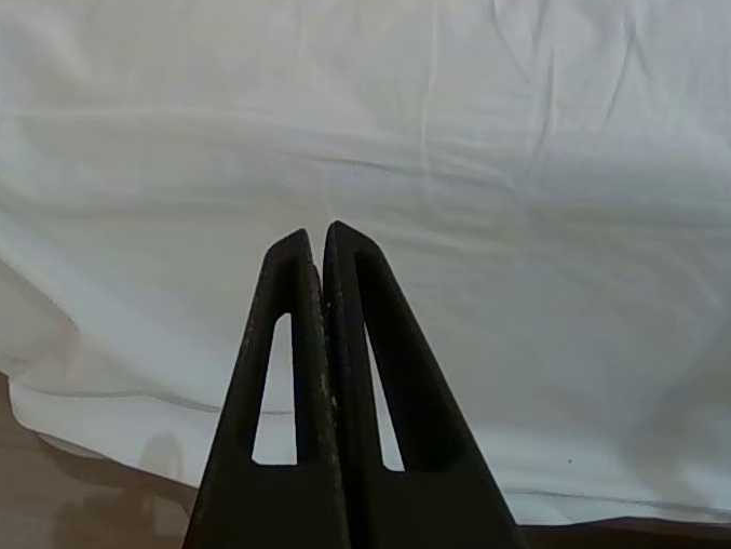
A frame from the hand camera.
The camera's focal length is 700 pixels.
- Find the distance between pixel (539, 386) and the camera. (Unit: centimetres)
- The depth is 43.0 centimetres.
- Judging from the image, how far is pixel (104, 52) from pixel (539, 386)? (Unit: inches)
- Just about 12.0 inches.
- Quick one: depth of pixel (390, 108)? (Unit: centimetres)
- Pixel (390, 108) sits about 33.6 centimetres away.
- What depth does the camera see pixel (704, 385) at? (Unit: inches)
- Roughly 16.4 inches from the viewpoint.
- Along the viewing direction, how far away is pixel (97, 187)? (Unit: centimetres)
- Around 35.5 centimetres.
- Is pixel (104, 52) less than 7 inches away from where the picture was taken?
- No.
